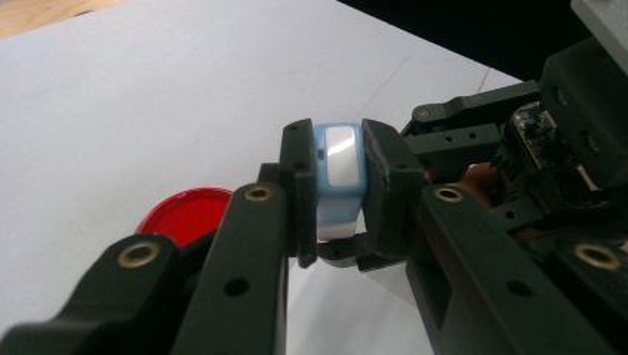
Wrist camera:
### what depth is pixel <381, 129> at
Roughly 0.105 m.

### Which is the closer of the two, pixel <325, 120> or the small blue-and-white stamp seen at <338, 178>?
The small blue-and-white stamp seen at <338, 178>.

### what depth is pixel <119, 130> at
Roughly 0.244 m.

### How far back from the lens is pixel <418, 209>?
Roughly 0.083 m.

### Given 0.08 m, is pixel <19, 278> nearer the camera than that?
No.

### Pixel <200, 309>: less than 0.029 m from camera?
No.

